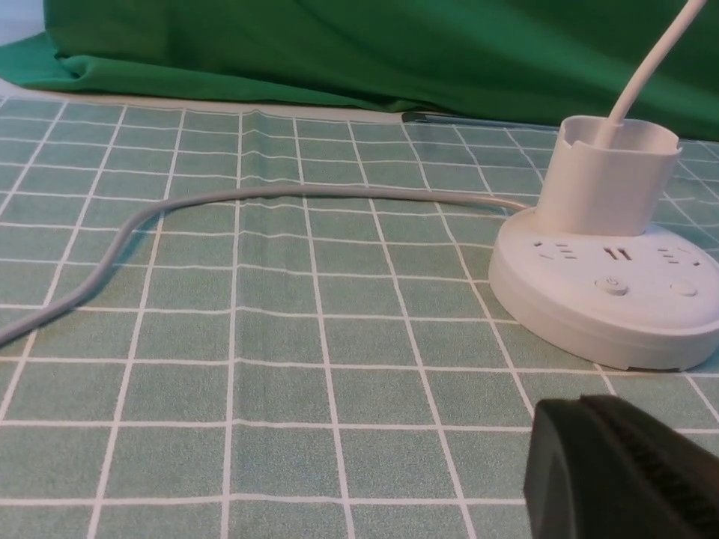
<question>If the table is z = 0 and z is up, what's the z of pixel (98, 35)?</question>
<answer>Around 1.5in</answer>
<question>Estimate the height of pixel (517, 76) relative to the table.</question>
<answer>Around 1.6in</answer>
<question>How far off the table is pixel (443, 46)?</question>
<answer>Around 2.3in</answer>
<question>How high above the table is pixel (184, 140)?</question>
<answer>Around 0.0in</answer>
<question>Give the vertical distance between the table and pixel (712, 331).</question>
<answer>Around 1.0in</answer>
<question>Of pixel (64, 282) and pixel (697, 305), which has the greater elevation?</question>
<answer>Pixel (697, 305)</answer>
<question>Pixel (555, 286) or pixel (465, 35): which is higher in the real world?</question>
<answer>Pixel (465, 35)</answer>
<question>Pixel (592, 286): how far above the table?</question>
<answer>Around 1.2in</answer>
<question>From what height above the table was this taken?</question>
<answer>Around 8.9in</answer>
